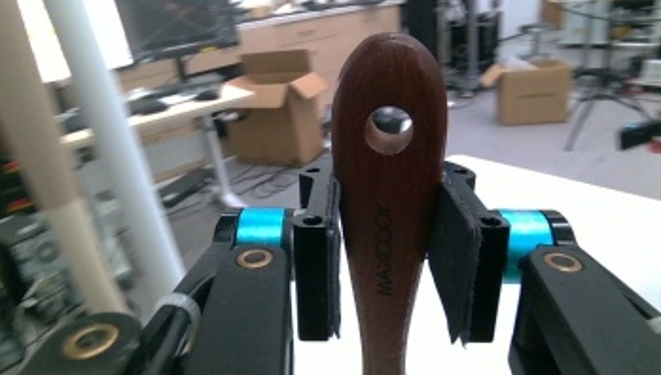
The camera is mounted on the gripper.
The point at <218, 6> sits 188.0 cm from the camera.
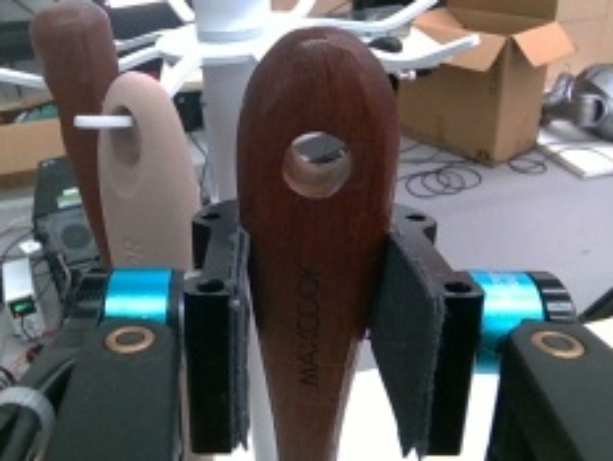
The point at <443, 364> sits 7.9 cm from the camera.
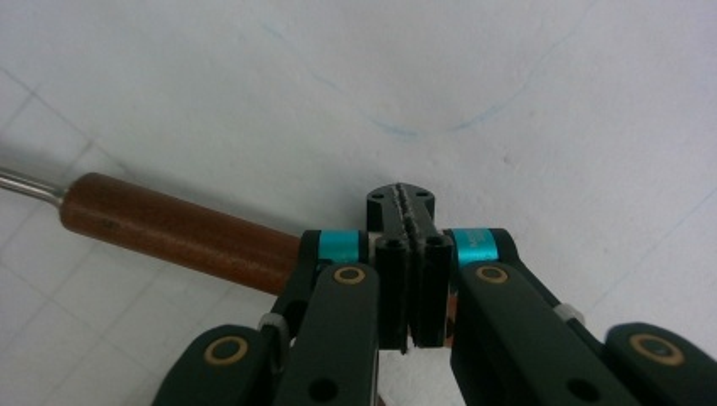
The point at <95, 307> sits 11.6 cm from the camera.
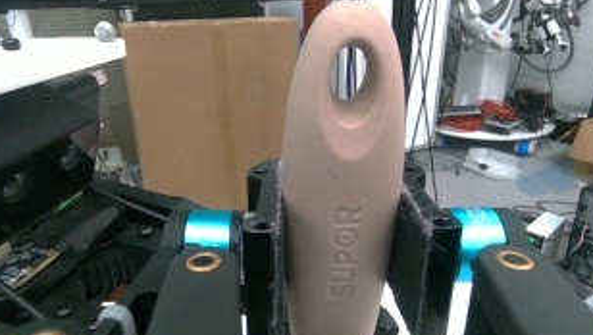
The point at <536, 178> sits 235.2 cm from the camera.
